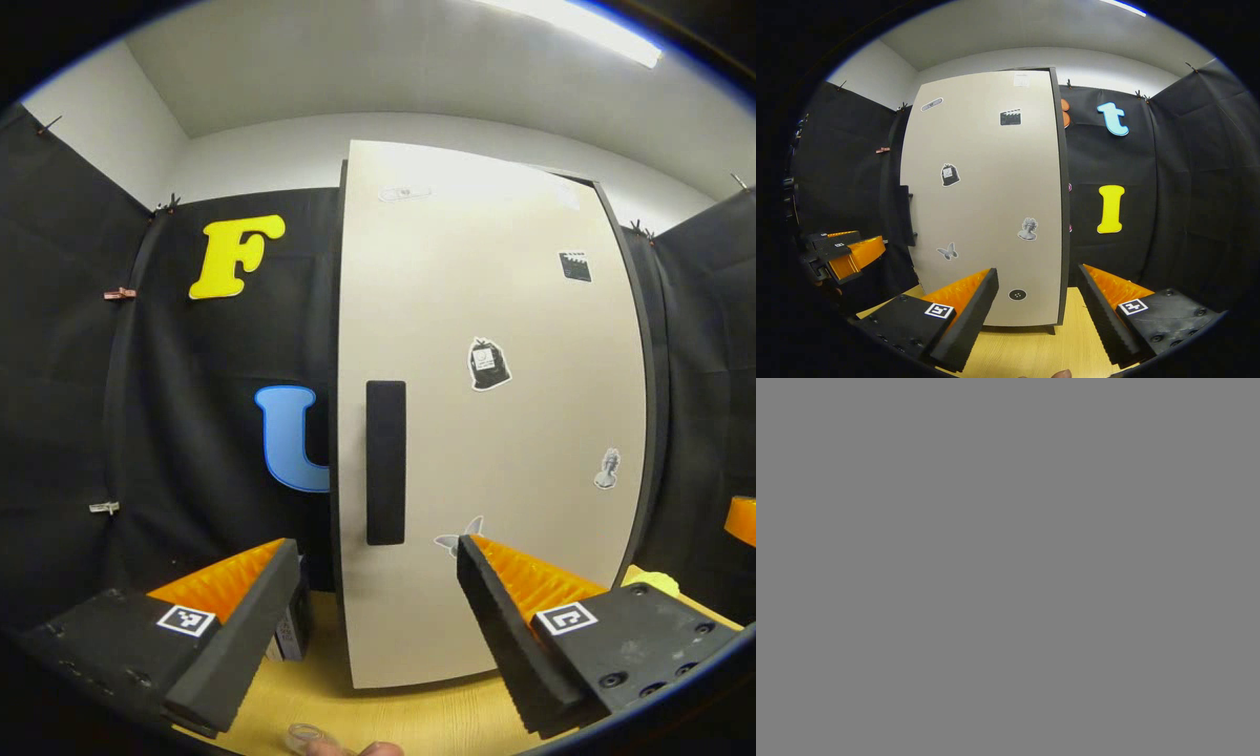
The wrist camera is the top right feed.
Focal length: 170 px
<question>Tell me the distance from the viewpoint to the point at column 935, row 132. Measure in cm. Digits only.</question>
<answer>32.4</answer>
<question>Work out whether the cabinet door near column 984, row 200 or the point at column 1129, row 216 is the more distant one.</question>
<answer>point at column 1129, row 216</answer>
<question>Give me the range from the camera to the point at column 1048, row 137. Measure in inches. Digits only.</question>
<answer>11.8</answer>
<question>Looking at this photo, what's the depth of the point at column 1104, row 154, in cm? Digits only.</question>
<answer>73.2</answer>
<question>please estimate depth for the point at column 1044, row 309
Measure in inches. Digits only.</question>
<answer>11.8</answer>
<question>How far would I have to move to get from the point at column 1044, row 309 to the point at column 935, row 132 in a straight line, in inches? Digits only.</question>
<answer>20.5</answer>
